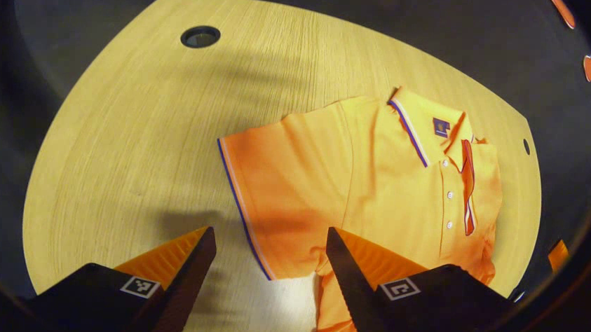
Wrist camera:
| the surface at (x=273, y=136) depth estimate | 22.0 centimeters |
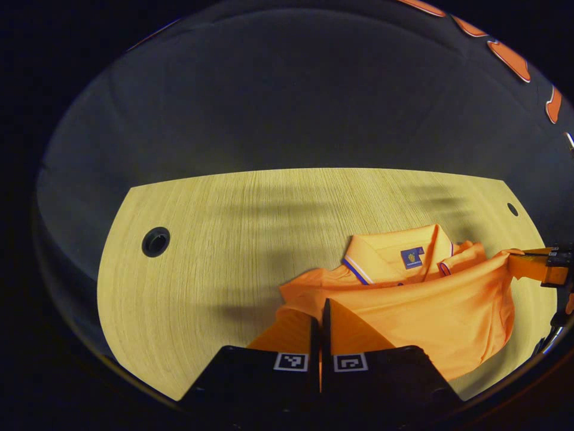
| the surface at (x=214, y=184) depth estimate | 33.6 centimeters |
